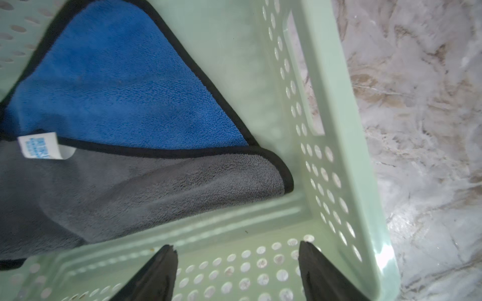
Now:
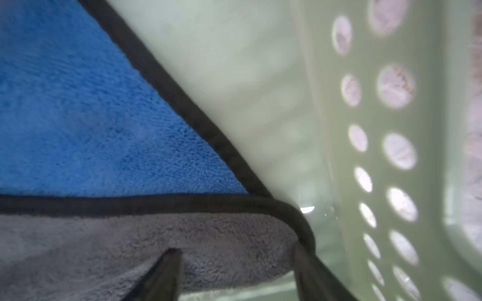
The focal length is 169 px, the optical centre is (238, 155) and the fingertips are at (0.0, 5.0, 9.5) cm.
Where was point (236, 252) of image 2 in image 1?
[242, 176]
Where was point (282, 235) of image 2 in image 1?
[266, 167]
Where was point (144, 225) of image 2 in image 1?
[196, 163]
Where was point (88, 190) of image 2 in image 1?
[168, 144]
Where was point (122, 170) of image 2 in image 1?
[187, 133]
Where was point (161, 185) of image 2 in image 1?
[205, 141]
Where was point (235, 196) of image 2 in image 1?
[242, 147]
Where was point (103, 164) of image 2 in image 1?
[179, 129]
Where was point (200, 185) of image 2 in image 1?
[226, 141]
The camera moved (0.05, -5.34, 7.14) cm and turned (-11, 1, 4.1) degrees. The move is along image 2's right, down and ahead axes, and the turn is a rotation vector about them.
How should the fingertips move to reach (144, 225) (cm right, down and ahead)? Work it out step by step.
In image 1: (196, 163)
Lens distortion: small
With the camera's turn undone = (196, 163) rotated by (11, -1, -4.1) degrees = (192, 134)
Disparity in y = 134 - 225 = -91 px
Pixels from centre = 134 - 155 = -21 px
Depth = (focal length * move down - pixels from centre * move ahead) / disparity = (169 * (-5.34) - (-21) * 7.14) / (-91) = (-902.46 - (-149.94)) / (-91) = -752.52 / (-91) = 8.3 cm
Right of the camera ≈ -4.6 cm
Down from the camera ≈ 3.2 cm
Offset = (right, down, depth) - fingertips = (-4.6, 3.2, 8.3) - (0.0, 5.0, 9.5) = (-4.6, -1.8, -1.2) cm
Between the fingers? no
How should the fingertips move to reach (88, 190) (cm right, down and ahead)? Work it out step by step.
In image 1: (168, 144)
Lens distortion: small
With the camera's turn undone = (168, 144) rotated by (11, -1, -4.1) degrees = (161, 116)
Disparity in y = 116 - 190 = -74 px
Pixels from centre = 116 - 155 = -39 px
Depth = (focal length * move down - pixels from centre * move ahead) / disparity = (169 * (-5.34) - (-39) * 7.14) / (-74) = (-902.46 - (-278.46)) / (-74) = -624 / (-74) = 8.4 cm
Right of the camera = (x - centre x) * depth / focal length = (88 - 238) * 8.4 / 169 = -7.5 cm
Down from the camera = (y - centre y) * depth / focal length = (190 - 155) * 8.4 / 169 = 1.7 cm
Offset = (right, down, depth) - fingertips = (-7.5, 1.7, 8.4) - (0.0, 5.0, 9.5) = (-7.5, -3.3, -1.1) cm
Between the fingers? no
